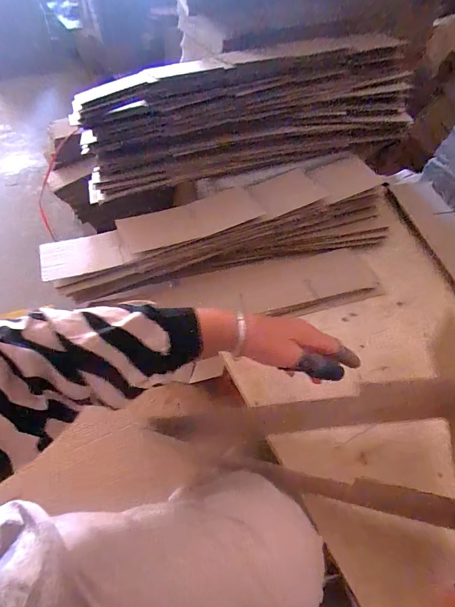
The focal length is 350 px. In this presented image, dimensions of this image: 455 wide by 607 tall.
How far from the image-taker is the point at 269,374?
0.528 meters

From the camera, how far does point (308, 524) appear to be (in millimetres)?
331

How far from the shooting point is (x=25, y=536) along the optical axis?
35.0 cm

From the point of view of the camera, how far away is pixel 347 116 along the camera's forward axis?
0.703 metres

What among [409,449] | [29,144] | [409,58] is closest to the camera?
[409,449]

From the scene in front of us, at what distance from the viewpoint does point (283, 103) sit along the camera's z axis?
26.39 inches

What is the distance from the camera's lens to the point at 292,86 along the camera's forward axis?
66.9 cm

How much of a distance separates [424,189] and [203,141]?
0.533 m

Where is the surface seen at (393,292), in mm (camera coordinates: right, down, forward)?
(305, -20, 639)

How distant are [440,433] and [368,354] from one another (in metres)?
0.145

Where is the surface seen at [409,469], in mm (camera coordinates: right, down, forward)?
(234, 214, 448)

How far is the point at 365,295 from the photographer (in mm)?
632

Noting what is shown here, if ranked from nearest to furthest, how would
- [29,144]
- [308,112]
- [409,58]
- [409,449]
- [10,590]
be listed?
1. [10,590]
2. [409,449]
3. [308,112]
4. [409,58]
5. [29,144]

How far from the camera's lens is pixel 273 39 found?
67.6cm

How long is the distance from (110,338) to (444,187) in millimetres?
818

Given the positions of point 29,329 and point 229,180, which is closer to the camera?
point 29,329

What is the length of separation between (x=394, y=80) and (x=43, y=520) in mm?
965

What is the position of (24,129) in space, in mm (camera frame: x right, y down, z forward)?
(-1190, -1016, 2034)

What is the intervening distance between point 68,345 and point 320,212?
1.658ft

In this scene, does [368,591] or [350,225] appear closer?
[368,591]

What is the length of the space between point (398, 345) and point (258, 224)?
1.020ft

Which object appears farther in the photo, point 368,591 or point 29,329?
point 368,591

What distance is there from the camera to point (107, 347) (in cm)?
33.5
